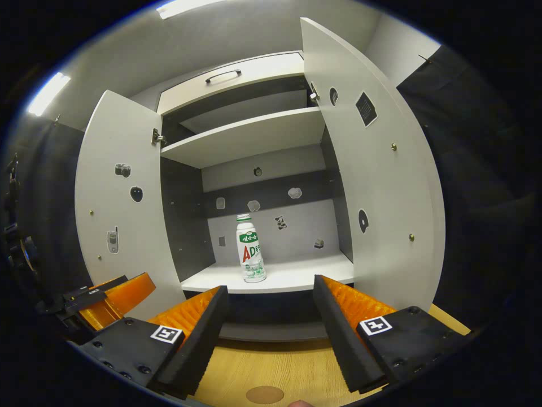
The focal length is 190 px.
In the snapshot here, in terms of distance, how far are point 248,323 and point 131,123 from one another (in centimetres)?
73.6

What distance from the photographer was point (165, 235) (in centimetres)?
43.4

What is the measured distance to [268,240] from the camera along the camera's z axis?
687 millimetres

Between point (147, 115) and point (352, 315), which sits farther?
point (147, 115)

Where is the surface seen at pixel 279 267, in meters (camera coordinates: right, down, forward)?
(0.030, 0.232, 0.550)

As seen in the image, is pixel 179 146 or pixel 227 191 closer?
pixel 179 146

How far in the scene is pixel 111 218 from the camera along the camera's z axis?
0.26 metres

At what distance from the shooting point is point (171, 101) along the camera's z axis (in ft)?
1.44

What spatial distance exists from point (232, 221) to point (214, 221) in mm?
81

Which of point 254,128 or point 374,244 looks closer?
point 374,244

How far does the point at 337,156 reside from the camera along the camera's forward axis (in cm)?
35.2

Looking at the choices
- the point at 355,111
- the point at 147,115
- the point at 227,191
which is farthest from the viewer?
the point at 227,191

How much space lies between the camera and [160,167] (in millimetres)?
445

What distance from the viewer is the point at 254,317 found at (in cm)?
47.0

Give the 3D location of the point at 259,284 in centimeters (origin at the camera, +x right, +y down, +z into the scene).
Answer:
(-2.8, 23.7, 42.7)

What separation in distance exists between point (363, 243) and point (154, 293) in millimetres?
480

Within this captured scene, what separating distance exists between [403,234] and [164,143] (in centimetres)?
61.5

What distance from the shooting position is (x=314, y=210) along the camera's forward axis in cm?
66.1

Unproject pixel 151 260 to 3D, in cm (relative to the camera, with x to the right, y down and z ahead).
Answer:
(-29.4, 15.9, 35.4)

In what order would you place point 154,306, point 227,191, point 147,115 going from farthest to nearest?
point 227,191, point 147,115, point 154,306

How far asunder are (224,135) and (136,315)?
1.823 ft

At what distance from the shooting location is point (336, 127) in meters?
0.30

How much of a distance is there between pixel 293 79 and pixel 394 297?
0.62 m
